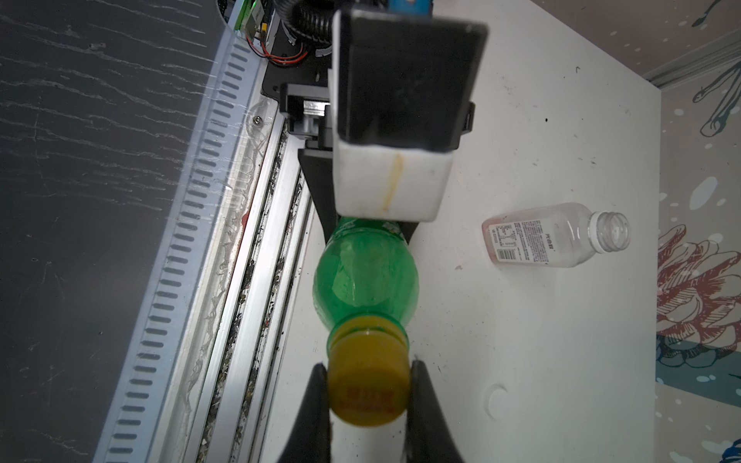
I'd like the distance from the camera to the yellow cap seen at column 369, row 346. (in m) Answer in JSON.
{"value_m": 0.086}
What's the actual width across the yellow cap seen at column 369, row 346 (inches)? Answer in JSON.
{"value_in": 1.0}
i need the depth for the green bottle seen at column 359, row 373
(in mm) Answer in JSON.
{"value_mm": 82}
